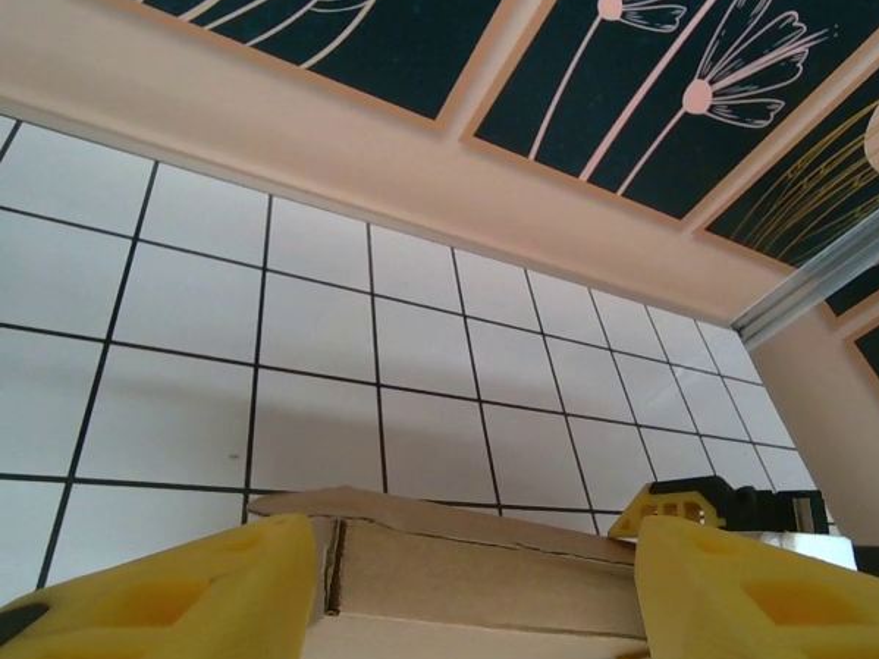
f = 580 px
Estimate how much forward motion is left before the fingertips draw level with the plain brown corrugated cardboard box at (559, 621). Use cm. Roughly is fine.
Still 11 cm.
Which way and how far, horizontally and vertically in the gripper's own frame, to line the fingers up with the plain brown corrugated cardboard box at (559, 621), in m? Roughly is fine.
The gripper should go 0.04 m right and 0.16 m down.
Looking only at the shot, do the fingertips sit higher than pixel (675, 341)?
No.
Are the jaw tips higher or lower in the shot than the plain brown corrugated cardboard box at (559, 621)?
The jaw tips are higher in the shot.
